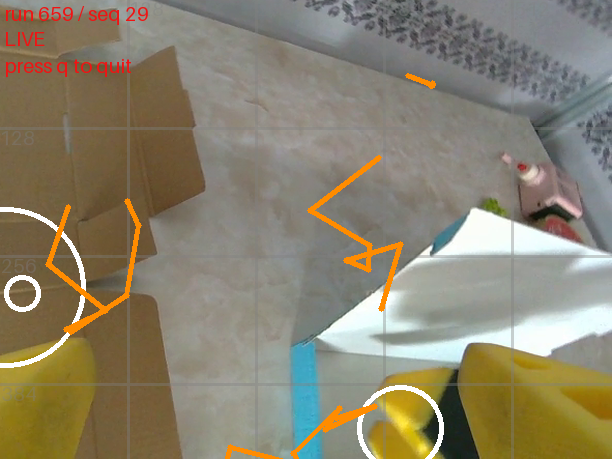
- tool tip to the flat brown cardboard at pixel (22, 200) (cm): 25.2
